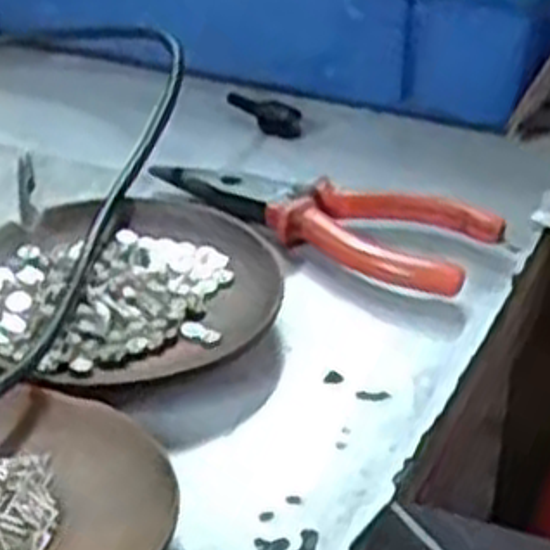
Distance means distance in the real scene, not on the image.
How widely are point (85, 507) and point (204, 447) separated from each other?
0.180 feet

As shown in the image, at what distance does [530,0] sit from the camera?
20.84 inches

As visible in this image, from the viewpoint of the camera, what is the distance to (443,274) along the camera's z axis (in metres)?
0.45

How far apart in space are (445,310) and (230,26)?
0.706 feet

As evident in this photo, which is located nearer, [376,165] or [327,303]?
[327,303]

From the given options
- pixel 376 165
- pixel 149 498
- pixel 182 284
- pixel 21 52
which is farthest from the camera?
pixel 21 52

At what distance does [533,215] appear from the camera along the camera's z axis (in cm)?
50.2

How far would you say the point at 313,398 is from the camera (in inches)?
16.12

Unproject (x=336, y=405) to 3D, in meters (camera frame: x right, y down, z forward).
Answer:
(0.020, 0.043, 0.404)

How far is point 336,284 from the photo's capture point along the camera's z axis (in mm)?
469

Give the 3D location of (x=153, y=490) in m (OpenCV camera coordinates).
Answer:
(-0.035, 0.062, 0.348)

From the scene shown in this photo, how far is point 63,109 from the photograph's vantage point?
59.0 centimetres

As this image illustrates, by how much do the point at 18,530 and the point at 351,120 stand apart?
1.024 ft

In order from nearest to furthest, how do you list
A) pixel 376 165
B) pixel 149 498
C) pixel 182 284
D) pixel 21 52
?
pixel 149 498 < pixel 182 284 < pixel 376 165 < pixel 21 52

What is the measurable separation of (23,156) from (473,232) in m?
0.20

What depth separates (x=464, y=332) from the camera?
433 millimetres

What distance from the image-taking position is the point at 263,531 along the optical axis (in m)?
0.35

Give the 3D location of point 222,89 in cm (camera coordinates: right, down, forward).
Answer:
(-2.5, -8.9, 60.2)

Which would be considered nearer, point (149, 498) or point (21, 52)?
point (149, 498)

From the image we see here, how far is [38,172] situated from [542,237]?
21.5 cm

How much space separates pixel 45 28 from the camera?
25.11 inches

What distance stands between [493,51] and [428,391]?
0.678 ft
